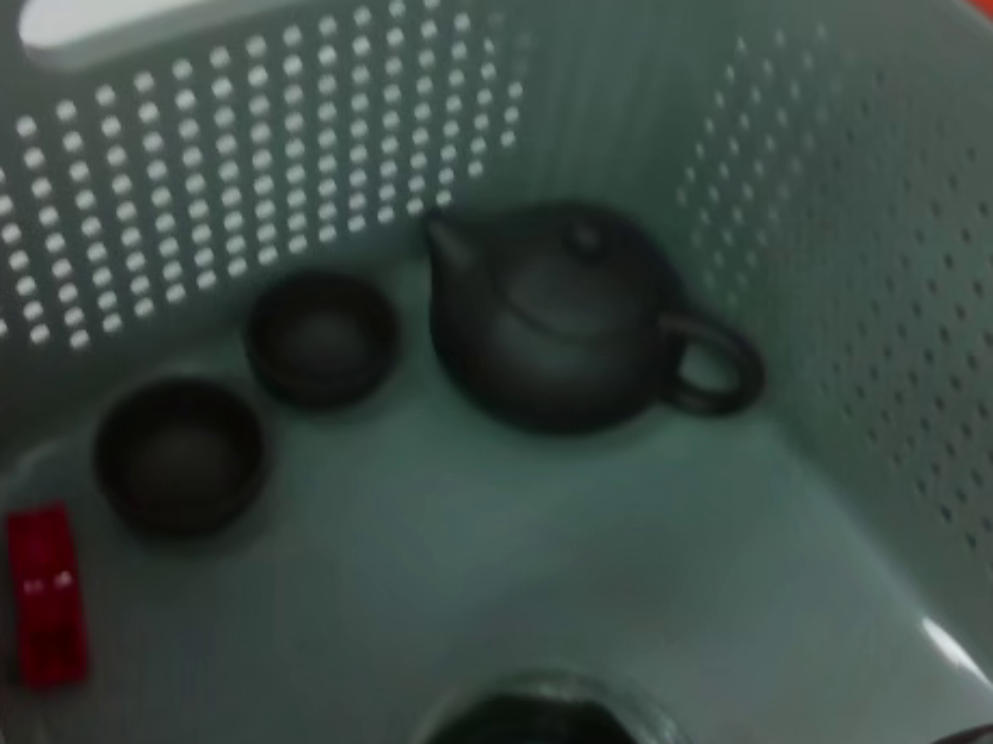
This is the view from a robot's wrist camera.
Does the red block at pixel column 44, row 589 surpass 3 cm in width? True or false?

false

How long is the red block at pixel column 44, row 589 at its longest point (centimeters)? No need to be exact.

roughly 5 cm

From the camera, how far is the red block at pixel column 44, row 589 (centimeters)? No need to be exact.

roughly 35 cm

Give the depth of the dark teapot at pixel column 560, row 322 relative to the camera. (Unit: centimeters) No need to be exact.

roughly 38 cm

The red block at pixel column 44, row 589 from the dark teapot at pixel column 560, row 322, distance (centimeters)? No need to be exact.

roughly 16 cm

